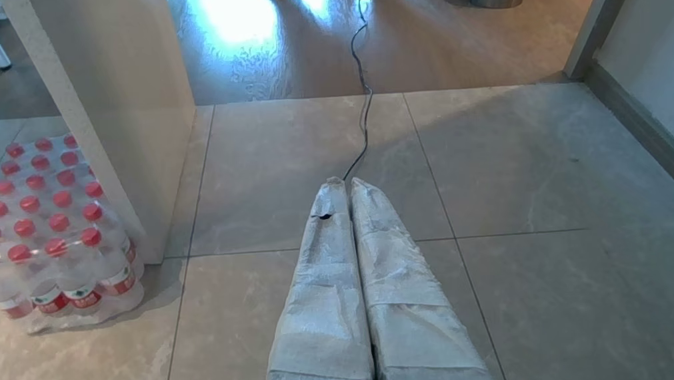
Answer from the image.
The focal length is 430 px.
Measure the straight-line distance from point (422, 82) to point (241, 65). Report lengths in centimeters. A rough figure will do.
The distance from point (422, 82) to point (241, 65) is 64 centimeters.
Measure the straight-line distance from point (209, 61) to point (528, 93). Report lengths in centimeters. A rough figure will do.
The distance from point (209, 61) to point (528, 93) is 111 centimeters.
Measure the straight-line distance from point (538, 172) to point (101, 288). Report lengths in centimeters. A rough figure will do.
The distance from point (538, 172) to point (101, 288) is 107 centimeters.
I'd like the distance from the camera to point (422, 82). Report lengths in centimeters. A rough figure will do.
Point (422, 82) sits 149 centimeters from the camera.
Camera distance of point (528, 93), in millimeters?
The z-distance from the camera to point (528, 93) is 1438 millimeters.
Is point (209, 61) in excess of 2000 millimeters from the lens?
no
